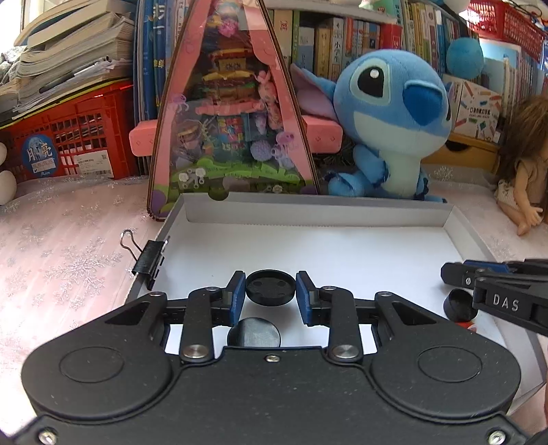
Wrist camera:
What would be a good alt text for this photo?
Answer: A black gripper reaches over a white tray on a pinkish table, with a blue plush toy, books and a red basket behind it.
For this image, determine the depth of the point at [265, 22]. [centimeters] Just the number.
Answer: 15.5
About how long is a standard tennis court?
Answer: A standard tennis court is about 23.8 metres, or 78 feet, long.
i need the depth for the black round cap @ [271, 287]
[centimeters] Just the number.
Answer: 16.1
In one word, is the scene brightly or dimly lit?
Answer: Brightly
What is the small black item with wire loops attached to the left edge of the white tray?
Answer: It is a binder clip.
